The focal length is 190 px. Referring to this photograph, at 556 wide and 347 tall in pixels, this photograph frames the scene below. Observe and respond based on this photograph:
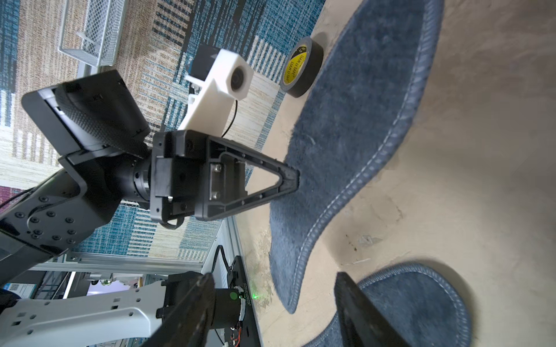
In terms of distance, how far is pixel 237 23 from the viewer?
46.2cm

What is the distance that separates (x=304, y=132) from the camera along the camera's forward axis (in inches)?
5.94

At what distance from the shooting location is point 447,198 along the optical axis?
6.38 inches

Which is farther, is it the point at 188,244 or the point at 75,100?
the point at 188,244

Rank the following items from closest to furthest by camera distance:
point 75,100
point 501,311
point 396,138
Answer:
point 396,138 < point 501,311 < point 75,100

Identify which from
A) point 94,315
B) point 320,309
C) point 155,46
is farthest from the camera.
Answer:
point 155,46

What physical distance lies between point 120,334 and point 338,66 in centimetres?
43.8

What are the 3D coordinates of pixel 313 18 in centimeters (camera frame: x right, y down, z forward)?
(10.2, -37.4, 51.0)

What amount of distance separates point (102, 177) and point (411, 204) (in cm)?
30.0

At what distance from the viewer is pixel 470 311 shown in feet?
0.447

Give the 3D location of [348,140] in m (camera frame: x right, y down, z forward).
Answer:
(0.044, -0.017, 0.116)

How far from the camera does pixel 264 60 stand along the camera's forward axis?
1.688 feet

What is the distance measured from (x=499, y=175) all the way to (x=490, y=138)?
1.10 inches

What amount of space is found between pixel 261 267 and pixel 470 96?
0.371 m

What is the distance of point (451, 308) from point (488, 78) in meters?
0.171

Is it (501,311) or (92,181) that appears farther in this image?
(92,181)

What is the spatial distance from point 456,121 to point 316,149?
0.136 m

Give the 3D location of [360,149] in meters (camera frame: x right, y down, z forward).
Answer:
(0.047, -0.012, 0.107)

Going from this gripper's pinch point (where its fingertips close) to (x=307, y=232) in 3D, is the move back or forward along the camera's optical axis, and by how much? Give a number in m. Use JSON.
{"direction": "forward", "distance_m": 0.039}

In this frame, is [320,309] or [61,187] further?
[320,309]

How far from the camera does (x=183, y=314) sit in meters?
0.067

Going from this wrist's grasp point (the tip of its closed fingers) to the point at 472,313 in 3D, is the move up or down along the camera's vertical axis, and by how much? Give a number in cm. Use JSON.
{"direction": "down", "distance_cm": 4.1}

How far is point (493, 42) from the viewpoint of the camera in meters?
0.161

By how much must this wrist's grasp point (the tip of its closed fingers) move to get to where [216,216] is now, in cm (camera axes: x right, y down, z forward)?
(-4.8, -1.7, 6.4)

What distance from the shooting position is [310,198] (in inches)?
5.40

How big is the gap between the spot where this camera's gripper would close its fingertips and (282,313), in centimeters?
25.3

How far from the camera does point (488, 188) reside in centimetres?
14.3
